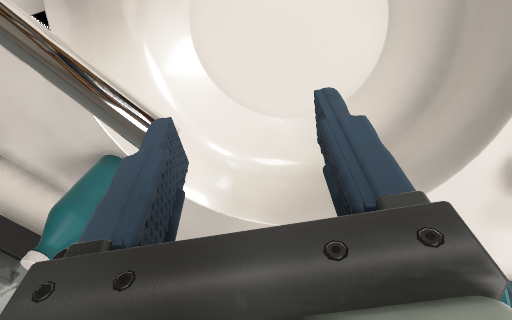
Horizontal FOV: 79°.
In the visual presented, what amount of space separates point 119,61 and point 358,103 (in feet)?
0.998

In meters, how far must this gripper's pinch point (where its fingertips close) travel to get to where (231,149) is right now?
0.315

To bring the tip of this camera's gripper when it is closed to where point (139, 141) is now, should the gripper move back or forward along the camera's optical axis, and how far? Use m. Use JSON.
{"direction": "forward", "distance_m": 0.045}

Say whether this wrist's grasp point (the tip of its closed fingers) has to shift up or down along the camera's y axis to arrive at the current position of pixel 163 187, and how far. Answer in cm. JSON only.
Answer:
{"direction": "down", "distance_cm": 2.6}

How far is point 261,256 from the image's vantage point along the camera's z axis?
0.063m

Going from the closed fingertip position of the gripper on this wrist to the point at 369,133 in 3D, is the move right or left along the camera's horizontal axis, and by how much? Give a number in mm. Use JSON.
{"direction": "right", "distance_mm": 43}

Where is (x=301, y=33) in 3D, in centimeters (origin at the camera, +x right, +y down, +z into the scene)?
(5.4, -15.1, 37.2)

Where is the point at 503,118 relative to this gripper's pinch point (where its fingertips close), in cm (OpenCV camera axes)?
(22.1, -2.1, 12.1)

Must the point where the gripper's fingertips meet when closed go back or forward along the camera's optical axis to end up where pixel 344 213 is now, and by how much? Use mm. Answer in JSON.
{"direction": "back", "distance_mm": 43}

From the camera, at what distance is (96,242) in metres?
0.086

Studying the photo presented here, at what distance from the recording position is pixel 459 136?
1.033 feet

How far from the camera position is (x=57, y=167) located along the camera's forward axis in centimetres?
64.4

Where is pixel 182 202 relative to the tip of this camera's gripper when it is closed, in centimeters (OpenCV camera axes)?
(-2.7, 3.4, -1.9)

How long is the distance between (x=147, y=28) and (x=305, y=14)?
0.192m

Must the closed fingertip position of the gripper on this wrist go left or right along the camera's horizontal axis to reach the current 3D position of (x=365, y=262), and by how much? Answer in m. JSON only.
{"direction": "right", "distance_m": 0.024}

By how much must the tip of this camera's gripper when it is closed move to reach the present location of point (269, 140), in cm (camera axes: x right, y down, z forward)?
(2.4, -1.3, 30.6)

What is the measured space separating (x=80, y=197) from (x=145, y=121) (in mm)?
376

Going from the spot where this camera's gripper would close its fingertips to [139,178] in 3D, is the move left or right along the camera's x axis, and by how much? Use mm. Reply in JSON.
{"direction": "left", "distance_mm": 37}

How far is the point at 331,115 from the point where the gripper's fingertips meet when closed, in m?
0.046

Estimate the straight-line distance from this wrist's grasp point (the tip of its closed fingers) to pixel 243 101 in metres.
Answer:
0.302
